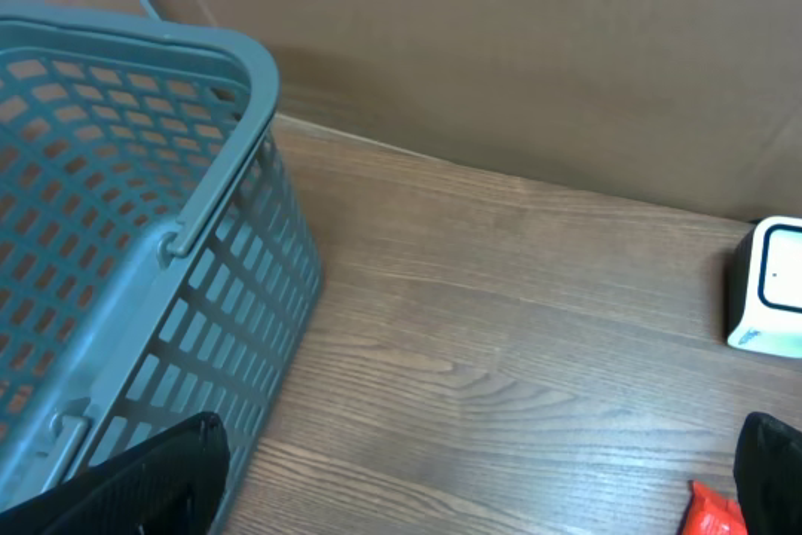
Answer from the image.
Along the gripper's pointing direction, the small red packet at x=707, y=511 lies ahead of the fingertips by 22 cm.
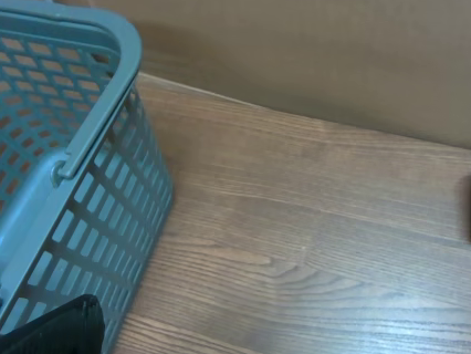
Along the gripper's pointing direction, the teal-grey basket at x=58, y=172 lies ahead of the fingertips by 17 cm.
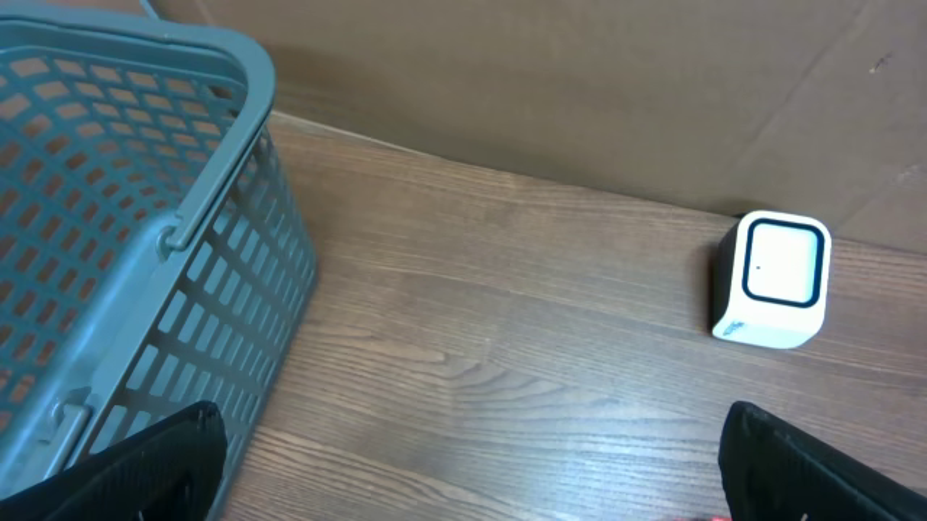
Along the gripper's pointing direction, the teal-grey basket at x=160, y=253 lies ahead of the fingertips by 18 cm.
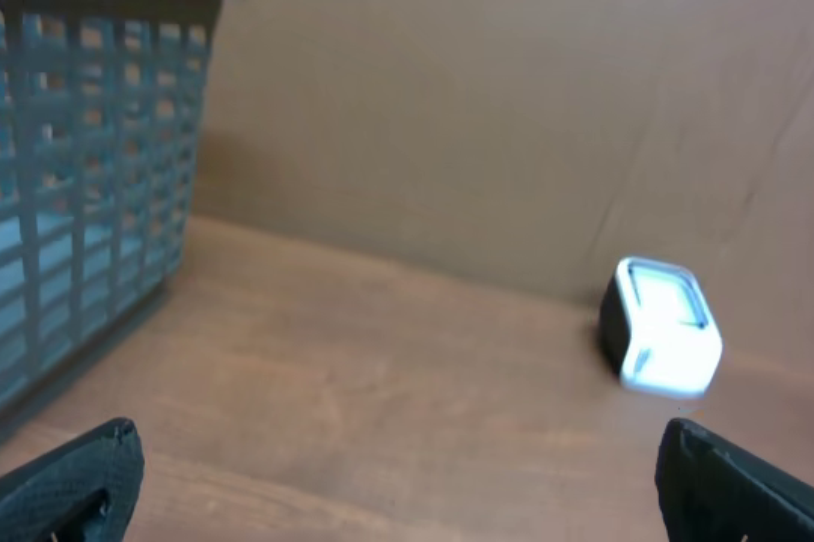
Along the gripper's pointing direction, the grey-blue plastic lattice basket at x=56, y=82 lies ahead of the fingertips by 18 cm.
